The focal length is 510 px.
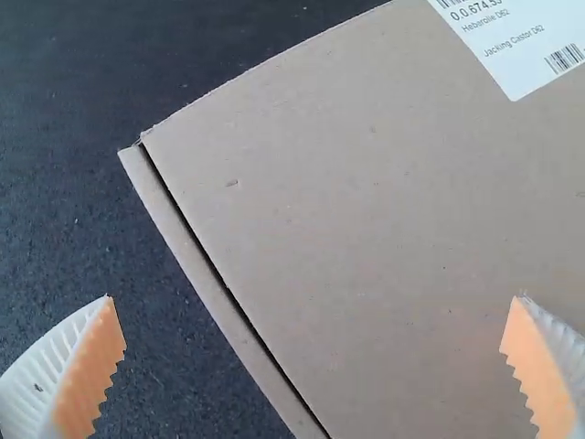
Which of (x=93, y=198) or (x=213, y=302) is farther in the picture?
(x=93, y=198)

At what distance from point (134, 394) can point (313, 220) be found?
0.12 metres

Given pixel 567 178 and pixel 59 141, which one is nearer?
pixel 567 178

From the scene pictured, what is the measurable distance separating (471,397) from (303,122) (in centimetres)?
8.1

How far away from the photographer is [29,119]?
0.22 meters

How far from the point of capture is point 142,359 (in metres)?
0.19

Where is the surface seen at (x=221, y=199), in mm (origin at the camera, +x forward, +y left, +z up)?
(121, 23, 7)

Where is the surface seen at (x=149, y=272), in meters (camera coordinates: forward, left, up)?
(0.202, 0.070, -0.018)

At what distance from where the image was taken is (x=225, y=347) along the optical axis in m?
0.20

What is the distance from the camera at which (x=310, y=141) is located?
0.13 metres

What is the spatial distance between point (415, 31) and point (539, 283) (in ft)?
0.26

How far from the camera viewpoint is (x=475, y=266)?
12.0cm

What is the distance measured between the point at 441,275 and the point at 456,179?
2.5 cm

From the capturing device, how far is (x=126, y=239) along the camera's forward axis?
0.20 metres

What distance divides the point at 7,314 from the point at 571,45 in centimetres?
26.1

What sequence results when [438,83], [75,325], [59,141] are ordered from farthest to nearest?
[59,141] → [438,83] → [75,325]

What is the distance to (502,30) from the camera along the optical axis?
0.14 metres

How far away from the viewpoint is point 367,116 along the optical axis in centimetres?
12.8

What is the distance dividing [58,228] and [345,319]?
15.6 cm

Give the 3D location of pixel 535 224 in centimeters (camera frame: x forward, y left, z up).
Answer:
(12.2, -5.8, 0.1)

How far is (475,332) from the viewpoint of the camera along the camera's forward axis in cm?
11.6

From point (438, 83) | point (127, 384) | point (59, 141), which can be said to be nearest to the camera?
point (438, 83)

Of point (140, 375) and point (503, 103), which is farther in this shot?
point (140, 375)
